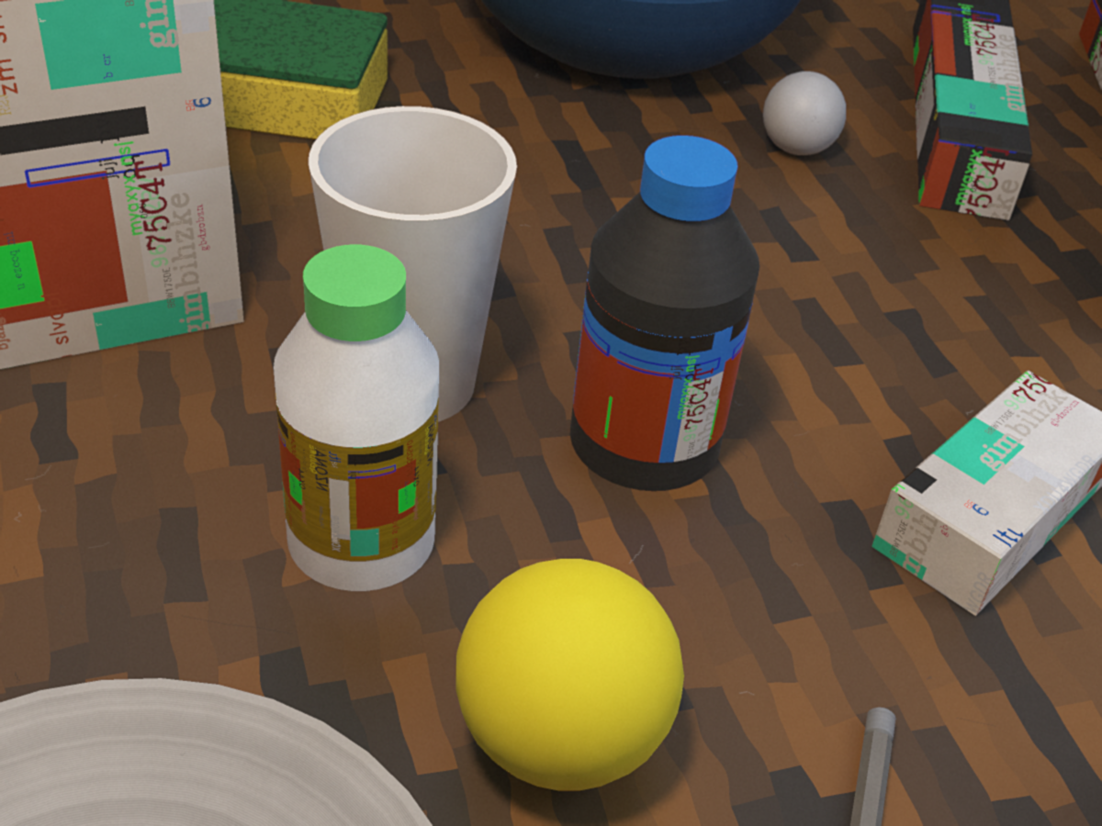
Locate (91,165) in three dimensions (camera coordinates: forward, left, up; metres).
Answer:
(0.496, 0.162, 0.087)

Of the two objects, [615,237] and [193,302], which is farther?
[193,302]

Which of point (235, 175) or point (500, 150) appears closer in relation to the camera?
point (500, 150)

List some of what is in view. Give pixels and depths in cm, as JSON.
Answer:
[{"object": "ball", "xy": [804, 113], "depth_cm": 66.6}, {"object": "cup", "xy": [429, 247], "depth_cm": 46.6}]

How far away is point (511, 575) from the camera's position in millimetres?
410

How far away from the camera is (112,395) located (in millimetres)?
533

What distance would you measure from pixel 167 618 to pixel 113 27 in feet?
0.643

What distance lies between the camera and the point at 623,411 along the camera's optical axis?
19.44 inches

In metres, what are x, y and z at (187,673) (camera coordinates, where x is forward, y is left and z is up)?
(0.442, 0.114, -0.082)

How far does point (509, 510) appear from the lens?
0.504 m

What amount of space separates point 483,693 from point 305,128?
363 mm

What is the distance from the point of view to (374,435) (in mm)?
424

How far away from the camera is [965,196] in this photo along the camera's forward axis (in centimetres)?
66.1

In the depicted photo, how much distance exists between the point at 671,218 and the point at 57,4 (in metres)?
0.210

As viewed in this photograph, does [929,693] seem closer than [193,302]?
Yes

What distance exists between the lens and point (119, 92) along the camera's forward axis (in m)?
0.483

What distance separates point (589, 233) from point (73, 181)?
23.0 centimetres

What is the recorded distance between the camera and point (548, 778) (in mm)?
392
